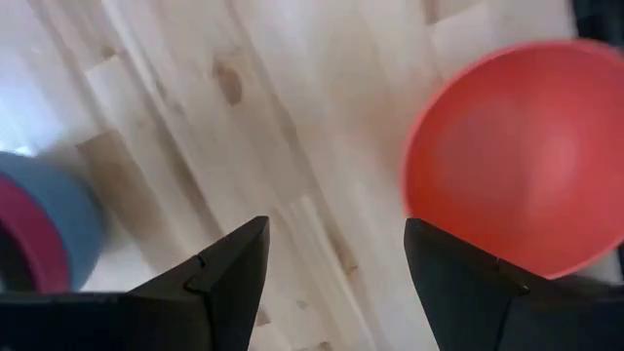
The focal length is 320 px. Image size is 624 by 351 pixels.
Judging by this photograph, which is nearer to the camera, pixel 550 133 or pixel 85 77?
pixel 550 133

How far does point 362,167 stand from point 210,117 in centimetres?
13.3

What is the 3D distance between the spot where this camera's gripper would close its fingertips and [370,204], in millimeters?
170

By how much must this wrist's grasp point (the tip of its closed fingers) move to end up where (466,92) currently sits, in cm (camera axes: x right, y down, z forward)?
(8.7, -7.4, 9.2)

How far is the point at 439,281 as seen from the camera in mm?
84

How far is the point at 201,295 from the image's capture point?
2.26 inches

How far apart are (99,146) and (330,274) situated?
0.24m

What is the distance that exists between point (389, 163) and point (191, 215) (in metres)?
0.18

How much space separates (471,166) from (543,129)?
0.06 meters

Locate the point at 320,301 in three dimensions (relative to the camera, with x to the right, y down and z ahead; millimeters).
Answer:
(6, 120, 307)

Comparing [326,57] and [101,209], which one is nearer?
[326,57]

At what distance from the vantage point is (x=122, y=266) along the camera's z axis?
310 mm

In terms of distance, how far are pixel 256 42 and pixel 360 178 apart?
0.14 m

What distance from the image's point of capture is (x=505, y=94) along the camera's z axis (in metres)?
0.21

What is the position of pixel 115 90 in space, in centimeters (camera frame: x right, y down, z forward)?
(-16.5, -7.3, 26.0)

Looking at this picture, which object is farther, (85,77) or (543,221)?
(85,77)

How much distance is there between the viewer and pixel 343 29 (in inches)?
9.28

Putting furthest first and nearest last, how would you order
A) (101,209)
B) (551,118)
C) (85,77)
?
1. (101,209)
2. (85,77)
3. (551,118)

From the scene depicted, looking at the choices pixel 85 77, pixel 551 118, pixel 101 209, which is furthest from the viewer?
pixel 101 209

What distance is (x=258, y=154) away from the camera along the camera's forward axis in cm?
26.8

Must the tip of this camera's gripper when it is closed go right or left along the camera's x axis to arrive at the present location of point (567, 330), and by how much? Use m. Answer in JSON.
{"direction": "right", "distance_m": 0.029}

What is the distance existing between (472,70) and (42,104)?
335mm

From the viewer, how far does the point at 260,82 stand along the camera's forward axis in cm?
25.1

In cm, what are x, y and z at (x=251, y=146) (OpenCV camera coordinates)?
(-5.3, -2.7, 26.7)

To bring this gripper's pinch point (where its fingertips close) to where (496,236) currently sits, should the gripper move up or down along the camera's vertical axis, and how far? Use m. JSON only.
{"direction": "down", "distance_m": 0.024}

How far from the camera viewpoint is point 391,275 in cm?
29.4

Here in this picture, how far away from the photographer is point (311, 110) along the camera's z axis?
255 mm
